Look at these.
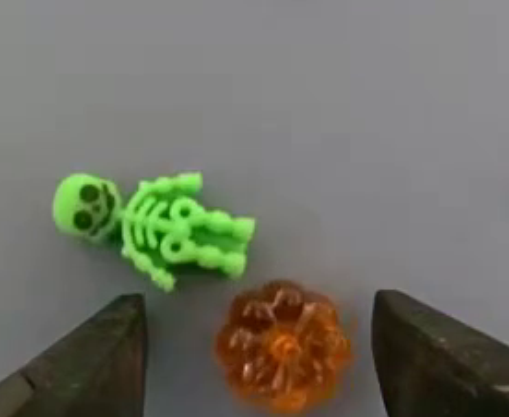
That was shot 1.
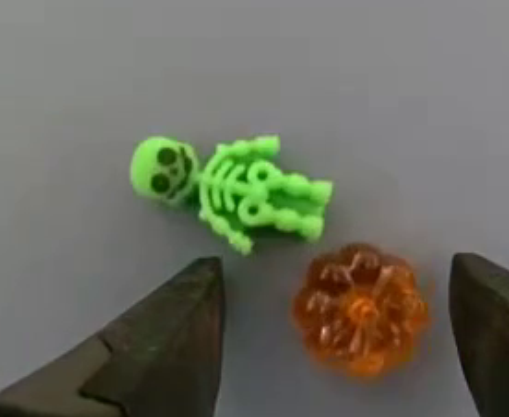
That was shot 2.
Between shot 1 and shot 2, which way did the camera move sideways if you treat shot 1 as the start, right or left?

left

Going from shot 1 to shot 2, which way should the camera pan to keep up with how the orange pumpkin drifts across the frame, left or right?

right

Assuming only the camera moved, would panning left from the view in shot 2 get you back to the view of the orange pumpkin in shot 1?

no

